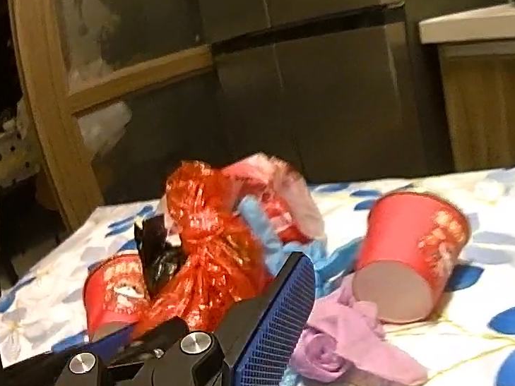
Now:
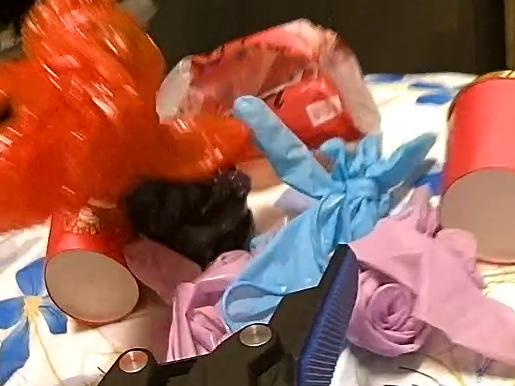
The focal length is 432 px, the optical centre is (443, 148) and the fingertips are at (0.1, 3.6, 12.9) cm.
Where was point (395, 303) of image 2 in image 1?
[325, 347]
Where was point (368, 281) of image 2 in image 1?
[306, 334]
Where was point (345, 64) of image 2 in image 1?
[295, 185]
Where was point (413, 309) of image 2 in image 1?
[335, 349]
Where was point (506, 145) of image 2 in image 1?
[393, 244]
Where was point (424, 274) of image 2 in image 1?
[339, 327]
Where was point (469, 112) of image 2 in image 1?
[375, 221]
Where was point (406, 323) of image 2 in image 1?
[332, 359]
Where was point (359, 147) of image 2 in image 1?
[308, 249]
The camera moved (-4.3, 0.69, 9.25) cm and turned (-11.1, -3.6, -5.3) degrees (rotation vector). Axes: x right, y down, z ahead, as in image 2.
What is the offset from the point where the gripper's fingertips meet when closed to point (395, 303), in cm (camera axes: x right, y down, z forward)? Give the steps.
In image 1: (325, 347)
Lens distortion: too large to triangulate
Depth: about 14.1 cm
Right of the camera: about -1.6 cm
Down from the camera: about 5.3 cm
Offset = (right, down, depth) - fingertips = (-1.6, 5.3, 14.1) - (0.1, 3.6, 12.9) = (-1.7, 1.7, 1.2) cm
Between the fingers? no
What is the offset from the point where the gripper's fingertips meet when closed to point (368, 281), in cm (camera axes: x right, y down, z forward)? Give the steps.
In image 1: (306, 334)
Lens distortion: too large to triangulate
Depth: about 14.3 cm
Right of the camera: about -2.6 cm
Down from the camera: about 4.6 cm
Offset = (right, down, depth) - fingertips = (-2.6, 4.6, 14.3) - (0.1, 3.6, 12.9) = (-2.7, 1.0, 1.4) cm
Between the fingers? maybe
